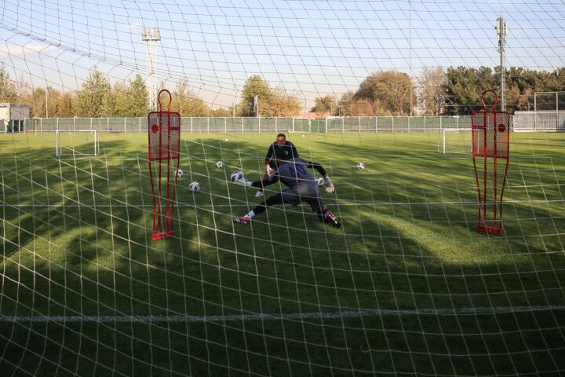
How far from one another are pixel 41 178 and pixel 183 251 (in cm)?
846

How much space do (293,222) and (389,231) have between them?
1632mm

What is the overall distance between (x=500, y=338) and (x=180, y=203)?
269 inches

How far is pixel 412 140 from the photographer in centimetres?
2850

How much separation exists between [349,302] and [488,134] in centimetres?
405

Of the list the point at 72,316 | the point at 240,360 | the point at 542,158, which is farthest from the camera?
the point at 542,158

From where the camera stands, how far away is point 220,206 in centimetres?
932

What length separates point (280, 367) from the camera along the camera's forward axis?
3625 millimetres

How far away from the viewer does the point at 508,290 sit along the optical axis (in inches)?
199

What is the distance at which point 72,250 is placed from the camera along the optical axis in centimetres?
644

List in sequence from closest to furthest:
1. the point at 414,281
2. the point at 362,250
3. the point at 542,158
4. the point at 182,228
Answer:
the point at 414,281, the point at 362,250, the point at 182,228, the point at 542,158

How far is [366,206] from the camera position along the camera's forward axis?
9398mm

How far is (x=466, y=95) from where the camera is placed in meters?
6.99

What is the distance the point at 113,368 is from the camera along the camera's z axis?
3611 mm

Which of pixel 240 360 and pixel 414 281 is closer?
pixel 240 360

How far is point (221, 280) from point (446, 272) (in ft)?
8.59

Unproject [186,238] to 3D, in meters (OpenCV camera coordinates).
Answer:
(-1.43, 0.74, 7.12)

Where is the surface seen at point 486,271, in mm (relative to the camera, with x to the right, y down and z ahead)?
(2409, 975, 5648)

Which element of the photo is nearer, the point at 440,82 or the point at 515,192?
the point at 440,82

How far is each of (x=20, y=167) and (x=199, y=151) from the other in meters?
8.97

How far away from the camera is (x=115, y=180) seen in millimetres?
13273

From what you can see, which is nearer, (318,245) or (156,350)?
(156,350)

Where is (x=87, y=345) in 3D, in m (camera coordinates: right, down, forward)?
(-1.60, 1.29, 3.93)
